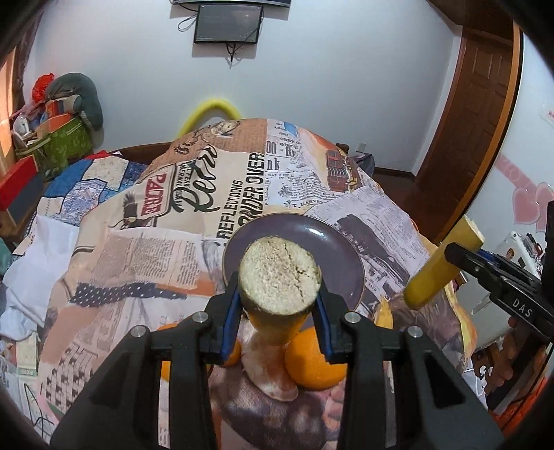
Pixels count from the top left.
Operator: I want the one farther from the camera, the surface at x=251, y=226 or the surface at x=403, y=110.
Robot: the surface at x=403, y=110
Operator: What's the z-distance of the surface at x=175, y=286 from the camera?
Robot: 231 mm
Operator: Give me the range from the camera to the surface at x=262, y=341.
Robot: 184 mm
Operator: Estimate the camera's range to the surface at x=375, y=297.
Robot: 266 mm
